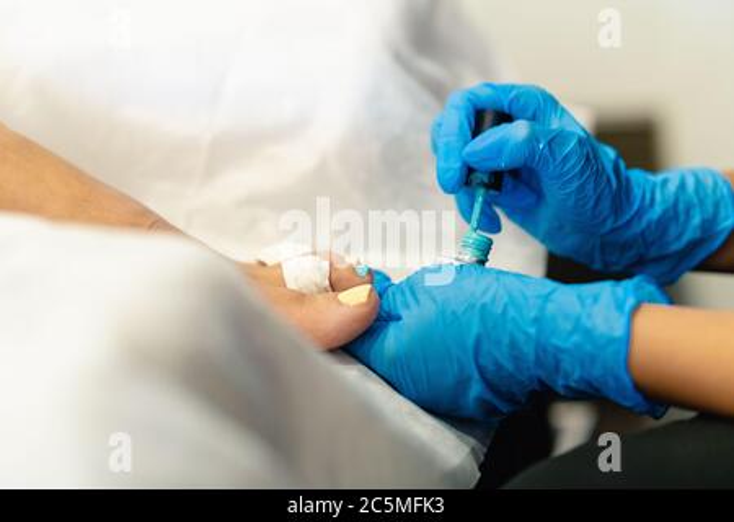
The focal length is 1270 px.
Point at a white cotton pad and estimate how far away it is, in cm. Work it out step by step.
Location: (307, 274)
Edge pixels: (282, 268), (328, 279)
Apparent span = √((328 − 282)² + (279 − 268)²) = 47 px
Physical span ≈ 3.0 cm
Distance = focal length × physical span / apparent span = 1270 × 3.0 / 47 = 81.1 cm
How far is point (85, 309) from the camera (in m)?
0.546
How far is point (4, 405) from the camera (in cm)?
56.6
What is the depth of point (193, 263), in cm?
55.7
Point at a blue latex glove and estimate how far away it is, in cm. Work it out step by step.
Location: (504, 340)
Edge pixels: (348, 346), (628, 340)
Apparent span = √((628 − 348)² + (346 − 340)²) = 280 px
Physical span ≈ 16.5 cm
Distance = focal length × physical span / apparent span = 1270 × 16.5 / 280 = 74.8 cm
